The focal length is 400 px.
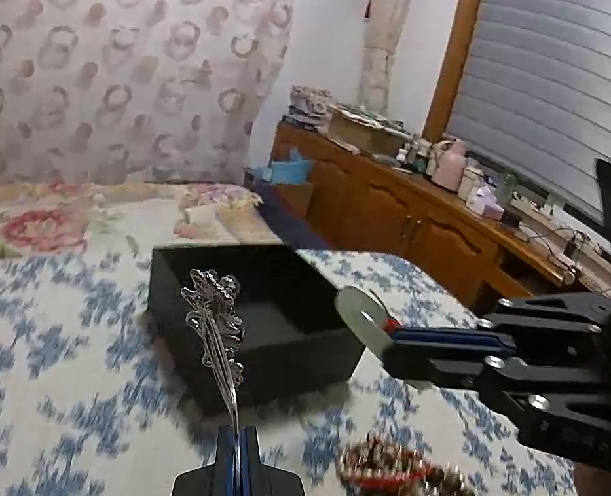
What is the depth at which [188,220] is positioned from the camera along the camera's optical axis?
1.219 metres

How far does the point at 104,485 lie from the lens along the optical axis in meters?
0.163

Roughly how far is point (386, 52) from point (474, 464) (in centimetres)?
230.3

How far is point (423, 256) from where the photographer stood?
160.7 centimetres

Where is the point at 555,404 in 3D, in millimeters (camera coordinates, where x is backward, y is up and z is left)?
(-119, -49, -94)

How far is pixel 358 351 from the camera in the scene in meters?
0.290

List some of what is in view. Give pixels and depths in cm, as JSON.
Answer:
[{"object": "blue-flowered bedspread", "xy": [8, 415], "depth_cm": 17.6}, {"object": "silver jewelled hair comb", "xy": [214, 318], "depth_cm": 13.4}, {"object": "open black box", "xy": [291, 376], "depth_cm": 25.9}, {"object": "wooden cabinet", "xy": [402, 206], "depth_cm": 170.3}]

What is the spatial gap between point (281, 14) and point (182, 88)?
720 millimetres

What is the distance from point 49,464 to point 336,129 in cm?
204.8

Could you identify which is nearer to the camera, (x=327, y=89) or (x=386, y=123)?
(x=386, y=123)

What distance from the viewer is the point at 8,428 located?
0.550 ft

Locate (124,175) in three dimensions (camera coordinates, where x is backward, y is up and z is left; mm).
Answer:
(-2002, 430, 945)

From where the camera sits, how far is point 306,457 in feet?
0.749

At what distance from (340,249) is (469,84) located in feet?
3.805

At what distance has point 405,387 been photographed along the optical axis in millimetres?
327

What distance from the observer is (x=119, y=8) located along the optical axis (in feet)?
5.218

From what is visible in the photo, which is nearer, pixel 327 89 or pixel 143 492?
pixel 143 492

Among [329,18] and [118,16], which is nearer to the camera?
[118,16]
